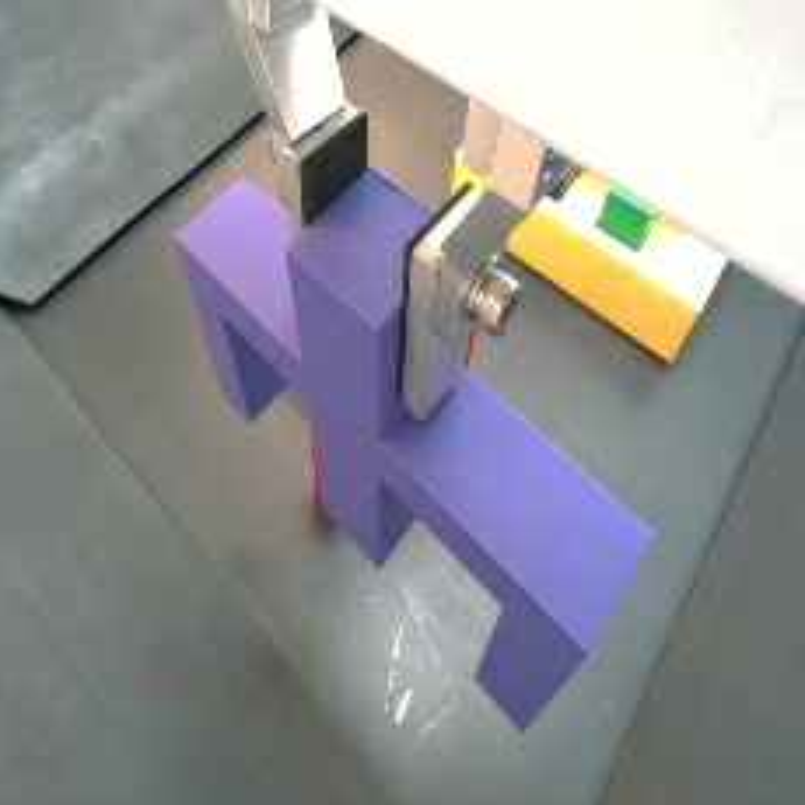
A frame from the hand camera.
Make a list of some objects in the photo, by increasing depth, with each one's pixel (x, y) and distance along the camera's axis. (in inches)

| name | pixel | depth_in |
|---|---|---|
| yellow block | [659, 292] | 17.2 |
| green block | [624, 215] | 17.4 |

